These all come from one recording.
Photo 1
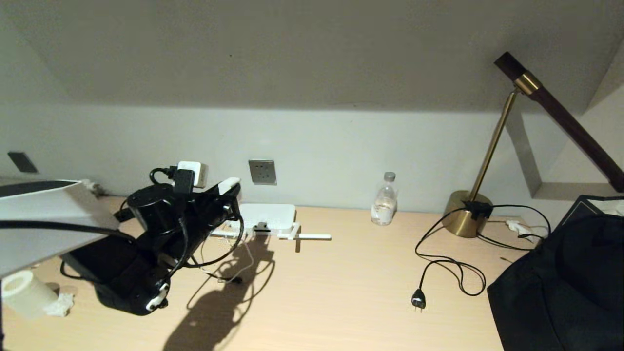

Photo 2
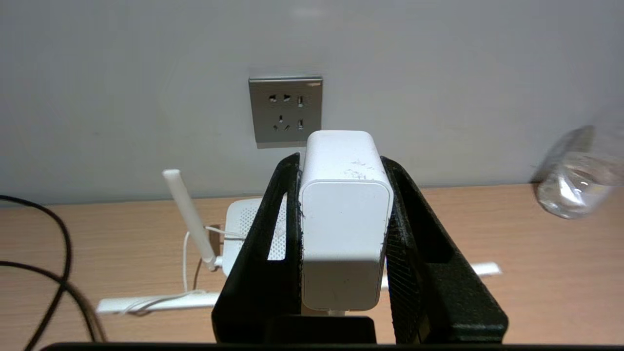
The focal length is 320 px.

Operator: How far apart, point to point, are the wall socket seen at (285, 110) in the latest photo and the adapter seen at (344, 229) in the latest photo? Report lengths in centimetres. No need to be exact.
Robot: Straight line: 30 cm.
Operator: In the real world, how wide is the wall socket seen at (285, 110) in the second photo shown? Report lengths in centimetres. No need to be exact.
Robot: Probably around 8 cm.
